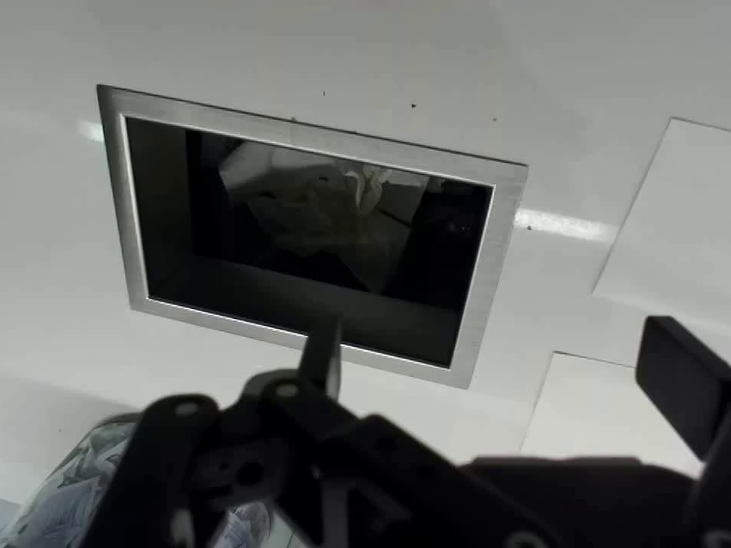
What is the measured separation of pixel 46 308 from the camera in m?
0.514

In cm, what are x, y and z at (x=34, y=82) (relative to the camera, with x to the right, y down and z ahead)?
(-22.6, -13.1, 39.2)

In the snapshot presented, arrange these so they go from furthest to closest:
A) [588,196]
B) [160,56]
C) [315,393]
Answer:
1. [160,56]
2. [588,196]
3. [315,393]

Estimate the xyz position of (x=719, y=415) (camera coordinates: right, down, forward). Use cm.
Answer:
(7.9, 3.2, 12.1)

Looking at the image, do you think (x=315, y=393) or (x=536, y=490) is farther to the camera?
(x=315, y=393)

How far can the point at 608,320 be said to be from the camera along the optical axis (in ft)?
1.225

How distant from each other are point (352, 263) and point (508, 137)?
0.332 metres

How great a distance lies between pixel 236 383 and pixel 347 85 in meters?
0.291

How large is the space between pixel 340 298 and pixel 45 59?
276 millimetres

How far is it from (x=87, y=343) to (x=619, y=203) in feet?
1.527

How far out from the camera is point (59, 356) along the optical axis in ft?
1.796

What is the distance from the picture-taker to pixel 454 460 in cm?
48.3

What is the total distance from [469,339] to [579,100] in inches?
7.20

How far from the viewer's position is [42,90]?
1.291 feet

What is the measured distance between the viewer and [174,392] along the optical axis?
53.3 centimetres

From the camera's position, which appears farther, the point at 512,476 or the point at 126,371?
the point at 126,371

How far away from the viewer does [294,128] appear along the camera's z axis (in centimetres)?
35.8

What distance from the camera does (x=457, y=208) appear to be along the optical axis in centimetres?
68.4

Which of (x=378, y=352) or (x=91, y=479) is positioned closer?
(x=378, y=352)

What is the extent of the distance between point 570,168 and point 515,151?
0.034m

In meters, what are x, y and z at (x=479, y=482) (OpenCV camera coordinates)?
(0.016, 0.030, 0.079)

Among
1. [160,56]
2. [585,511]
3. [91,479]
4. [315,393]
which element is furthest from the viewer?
[91,479]

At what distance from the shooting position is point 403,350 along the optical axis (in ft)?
1.446
